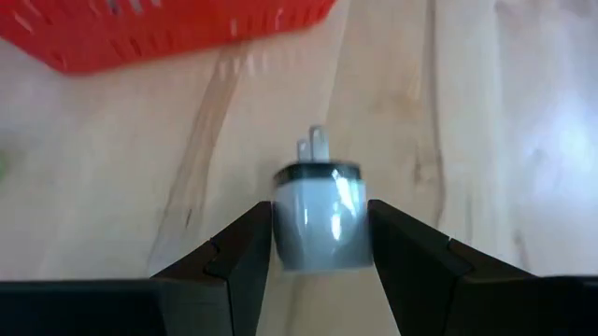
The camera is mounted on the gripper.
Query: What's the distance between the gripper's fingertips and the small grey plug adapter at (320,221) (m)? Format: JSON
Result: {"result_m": 0.009}
